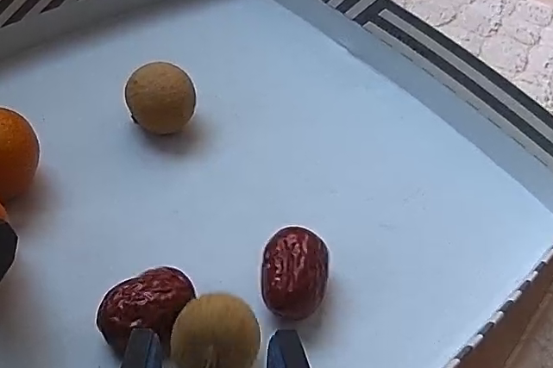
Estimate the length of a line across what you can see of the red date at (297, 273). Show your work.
Real size ≈ 2.0 cm
Endpoints: (260, 273), (328, 273)
Apparent size = 328 − 260 = 68 px
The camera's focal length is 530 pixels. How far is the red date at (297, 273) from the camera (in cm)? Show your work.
Depth = focal length × real size ÷ apparent size = 530 × 2.0 ÷ 68 = 15.6 cm
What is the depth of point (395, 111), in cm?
22.0
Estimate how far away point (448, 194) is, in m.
0.191
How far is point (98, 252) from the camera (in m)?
0.169
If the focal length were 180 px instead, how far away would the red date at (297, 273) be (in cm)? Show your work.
Depth = focal length × real size ÷ apparent size = 180 × 2.0 ÷ 68 = 5.3 cm
